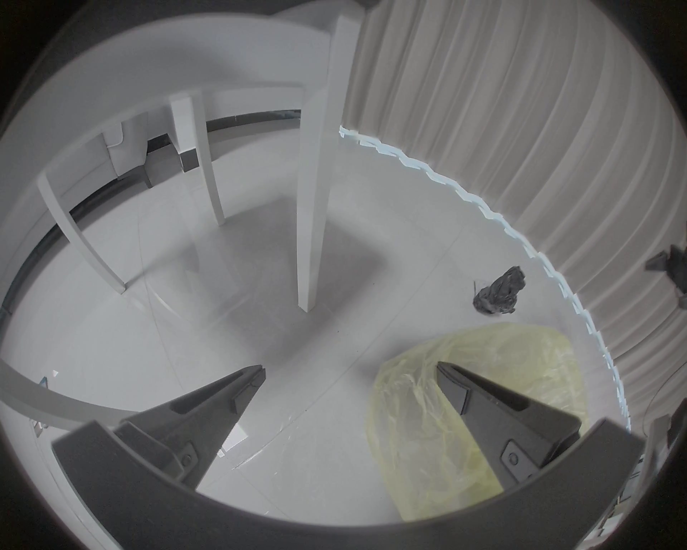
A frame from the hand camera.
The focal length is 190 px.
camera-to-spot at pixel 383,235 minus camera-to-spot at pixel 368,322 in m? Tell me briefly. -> by 0.182 meters
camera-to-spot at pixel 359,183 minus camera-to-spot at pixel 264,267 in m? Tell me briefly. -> by 0.343 meters
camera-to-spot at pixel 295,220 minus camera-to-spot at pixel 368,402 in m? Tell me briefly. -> by 0.242 meters
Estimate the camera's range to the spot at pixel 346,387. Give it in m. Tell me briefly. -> 0.304 meters from the camera.
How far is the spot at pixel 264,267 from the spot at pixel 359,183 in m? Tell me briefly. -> My estimate is 0.576 meters.
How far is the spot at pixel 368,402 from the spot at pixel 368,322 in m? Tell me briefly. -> Around 0.159 meters.
